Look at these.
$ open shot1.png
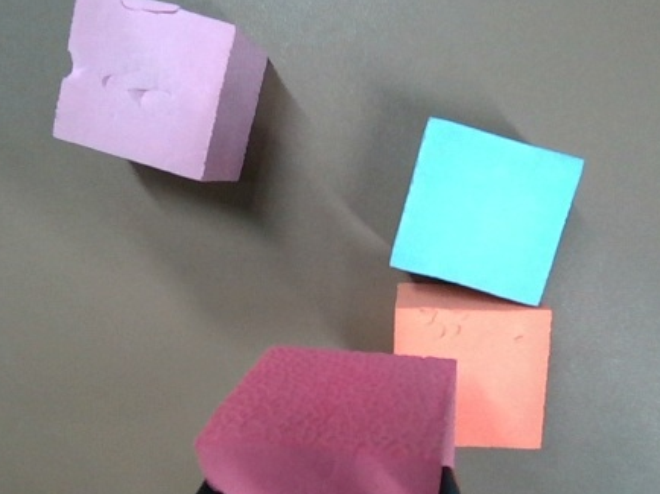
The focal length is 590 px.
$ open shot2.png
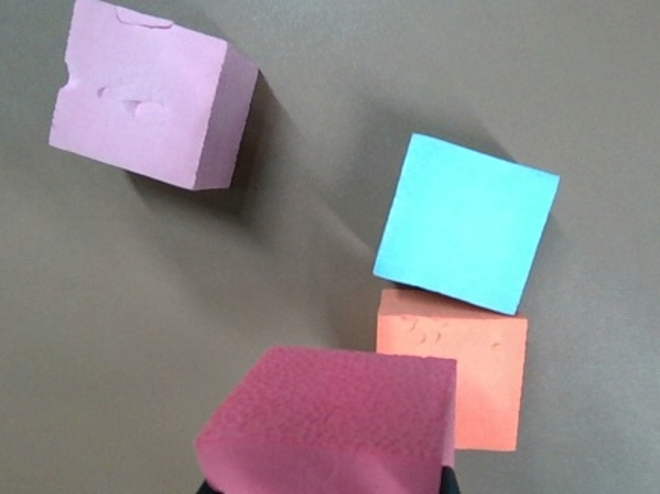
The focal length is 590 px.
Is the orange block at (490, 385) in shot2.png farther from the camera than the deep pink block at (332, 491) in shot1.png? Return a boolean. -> True
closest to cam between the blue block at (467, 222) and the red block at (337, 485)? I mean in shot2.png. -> The red block
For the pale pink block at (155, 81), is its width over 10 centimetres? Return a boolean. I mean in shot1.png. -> False
